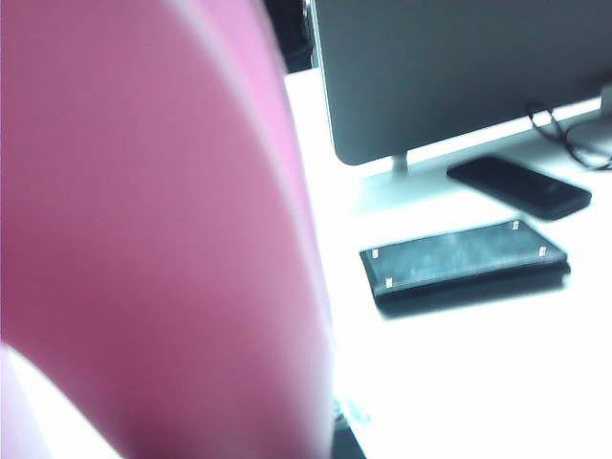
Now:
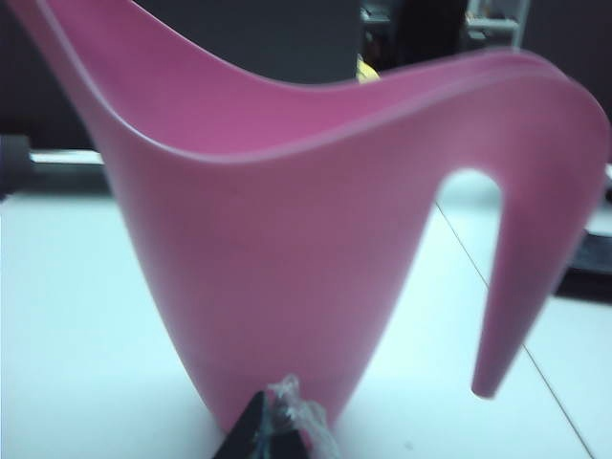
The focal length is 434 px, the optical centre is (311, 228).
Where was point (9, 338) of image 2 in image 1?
out of view
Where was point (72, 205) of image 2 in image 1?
out of view
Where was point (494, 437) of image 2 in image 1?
out of view
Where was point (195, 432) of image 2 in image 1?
out of view
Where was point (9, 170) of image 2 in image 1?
out of view
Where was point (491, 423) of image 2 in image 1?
out of view
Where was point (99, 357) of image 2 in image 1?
out of view
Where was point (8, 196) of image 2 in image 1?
out of view
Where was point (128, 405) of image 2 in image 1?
out of view
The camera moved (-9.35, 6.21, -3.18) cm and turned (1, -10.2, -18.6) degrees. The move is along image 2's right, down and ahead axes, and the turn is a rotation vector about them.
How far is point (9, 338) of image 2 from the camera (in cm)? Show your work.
In image 1: out of view, so can't triangulate
Depth ≈ 32.2 cm
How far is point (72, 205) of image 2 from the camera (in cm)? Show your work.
In image 1: out of view, so can't triangulate
Depth ≈ 51.3 cm
